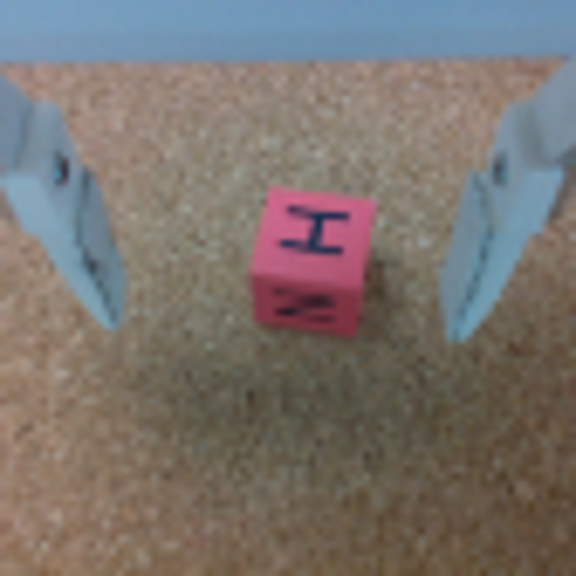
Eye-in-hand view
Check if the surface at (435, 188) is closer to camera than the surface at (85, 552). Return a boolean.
false
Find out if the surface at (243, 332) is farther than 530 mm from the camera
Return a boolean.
false
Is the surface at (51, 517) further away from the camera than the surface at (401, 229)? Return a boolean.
false
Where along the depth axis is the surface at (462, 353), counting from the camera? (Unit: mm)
241 mm
